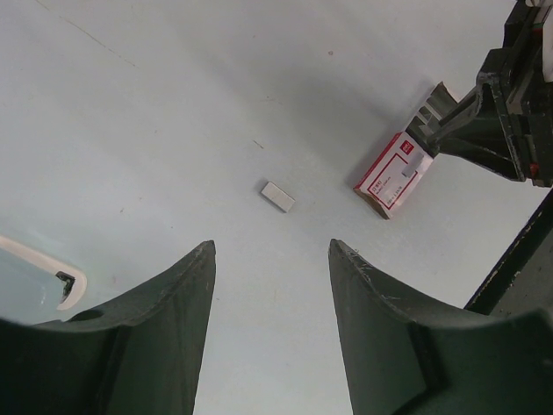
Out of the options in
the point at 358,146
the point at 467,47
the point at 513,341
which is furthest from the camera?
the point at 467,47

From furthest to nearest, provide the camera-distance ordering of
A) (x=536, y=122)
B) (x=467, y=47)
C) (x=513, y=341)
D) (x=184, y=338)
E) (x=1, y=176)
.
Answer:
(x=467, y=47)
(x=1, y=176)
(x=536, y=122)
(x=184, y=338)
(x=513, y=341)

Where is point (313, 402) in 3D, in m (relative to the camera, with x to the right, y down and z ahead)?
(0.031, 0.162, 0.281)

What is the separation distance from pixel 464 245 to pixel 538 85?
0.593ft

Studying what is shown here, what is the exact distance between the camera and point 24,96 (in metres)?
0.244

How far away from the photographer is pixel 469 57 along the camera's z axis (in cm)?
33.6

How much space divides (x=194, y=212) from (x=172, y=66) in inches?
4.59

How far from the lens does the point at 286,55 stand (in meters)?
0.292

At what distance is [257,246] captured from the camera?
278 mm

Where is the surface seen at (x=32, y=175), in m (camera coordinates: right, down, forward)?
(-0.175, -0.023, 0.244)

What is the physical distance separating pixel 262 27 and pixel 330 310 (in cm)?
24.5

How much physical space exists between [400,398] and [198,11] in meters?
0.299

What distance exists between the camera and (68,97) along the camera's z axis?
0.251m

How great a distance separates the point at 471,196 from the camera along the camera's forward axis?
32.5 centimetres

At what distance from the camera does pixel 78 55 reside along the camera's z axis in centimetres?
25.4

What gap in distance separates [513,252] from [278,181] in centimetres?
23.9

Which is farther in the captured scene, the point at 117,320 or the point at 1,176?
the point at 1,176

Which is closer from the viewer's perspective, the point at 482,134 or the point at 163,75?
the point at 482,134

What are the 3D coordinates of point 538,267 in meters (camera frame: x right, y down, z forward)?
(0.253, 0.058, 0.326)

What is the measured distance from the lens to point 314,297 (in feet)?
0.938

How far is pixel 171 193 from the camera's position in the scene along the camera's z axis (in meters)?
0.265

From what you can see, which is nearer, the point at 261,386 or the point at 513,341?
the point at 513,341

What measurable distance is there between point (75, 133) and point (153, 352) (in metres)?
0.230
